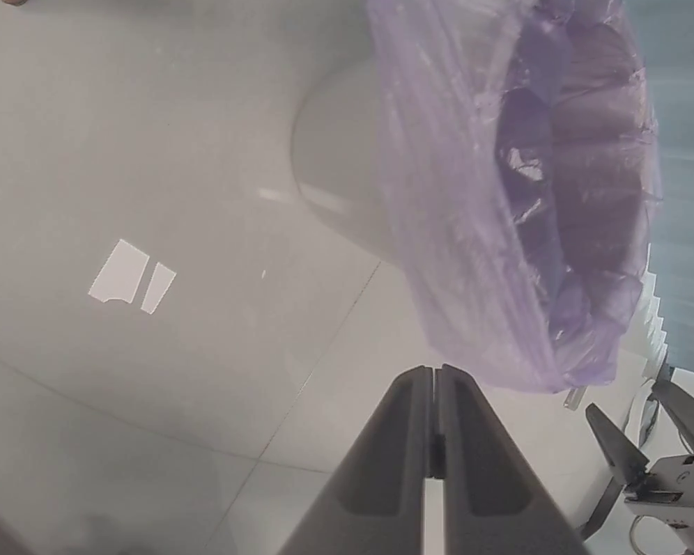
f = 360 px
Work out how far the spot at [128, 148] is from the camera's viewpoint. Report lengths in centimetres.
around 25.9 centimetres
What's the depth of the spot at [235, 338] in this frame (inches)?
around 14.1 inches
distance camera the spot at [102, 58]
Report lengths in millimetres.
around 224 millimetres
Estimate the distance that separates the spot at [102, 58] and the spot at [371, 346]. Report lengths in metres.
around 0.399 metres
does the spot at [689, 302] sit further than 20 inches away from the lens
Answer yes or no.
yes
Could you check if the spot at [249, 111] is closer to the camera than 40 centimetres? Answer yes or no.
yes
